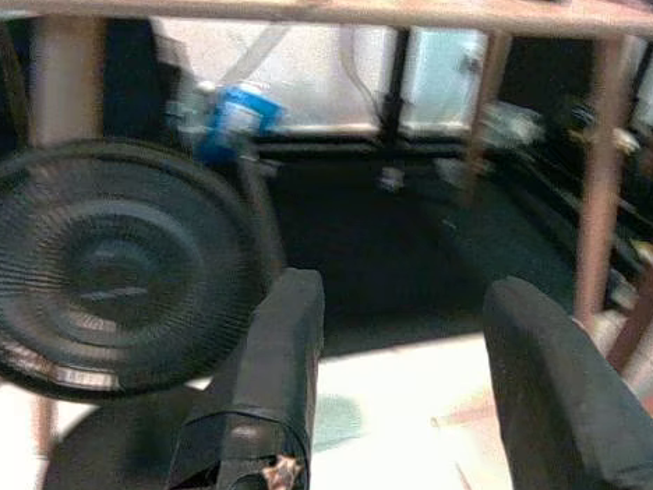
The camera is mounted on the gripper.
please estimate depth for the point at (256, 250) approx. 678 millimeters
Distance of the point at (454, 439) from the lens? approx. 1084 millimeters
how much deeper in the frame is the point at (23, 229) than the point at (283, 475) approx. 549 millimeters
